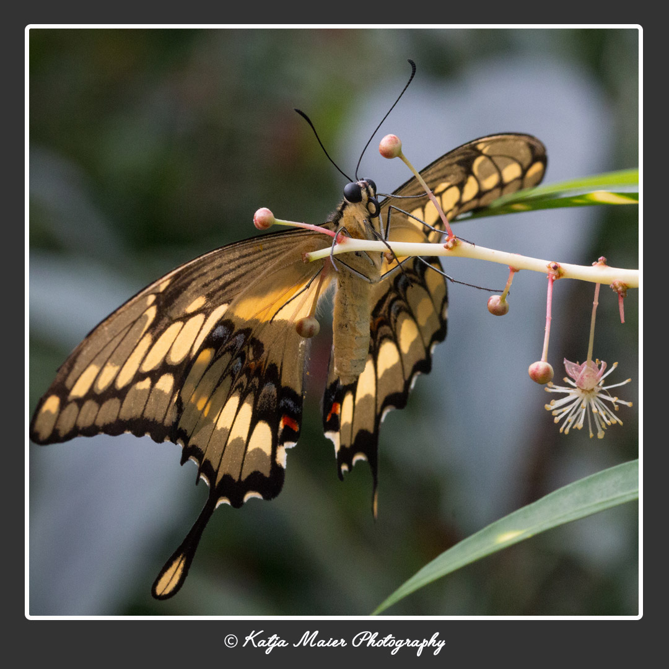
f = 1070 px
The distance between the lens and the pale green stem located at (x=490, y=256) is 18 centimeters.
